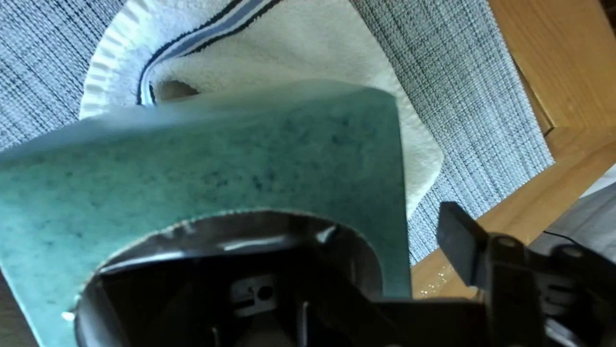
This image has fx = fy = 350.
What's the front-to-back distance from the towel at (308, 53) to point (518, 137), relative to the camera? Approx. 0.081m.
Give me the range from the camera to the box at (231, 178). Approx. 0.086m.
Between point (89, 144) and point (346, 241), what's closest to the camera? Point (89, 144).
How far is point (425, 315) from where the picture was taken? Approx. 0.091m.
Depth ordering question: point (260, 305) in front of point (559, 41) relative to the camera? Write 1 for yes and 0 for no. 1
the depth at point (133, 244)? Approx. 0.086m.
